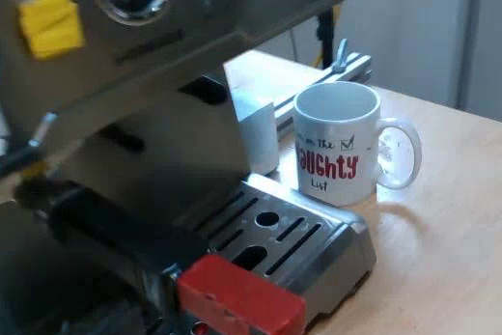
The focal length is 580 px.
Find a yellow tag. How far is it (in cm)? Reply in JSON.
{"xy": [48, 21], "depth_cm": 20.7}
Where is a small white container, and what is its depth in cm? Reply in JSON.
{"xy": [256, 135], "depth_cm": 56.9}
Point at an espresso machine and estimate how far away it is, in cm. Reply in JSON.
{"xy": [145, 68], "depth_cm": 25.5}
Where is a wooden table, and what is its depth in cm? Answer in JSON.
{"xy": [463, 251], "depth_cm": 50.9}
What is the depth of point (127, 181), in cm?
40.3
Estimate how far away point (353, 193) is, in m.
0.561
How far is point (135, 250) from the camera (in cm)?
22.3
